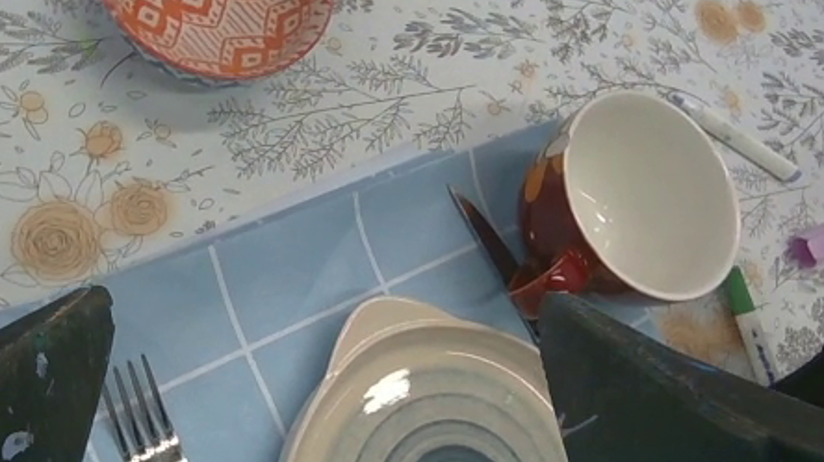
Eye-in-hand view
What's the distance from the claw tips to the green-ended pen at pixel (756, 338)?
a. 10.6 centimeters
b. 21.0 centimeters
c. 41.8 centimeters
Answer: c
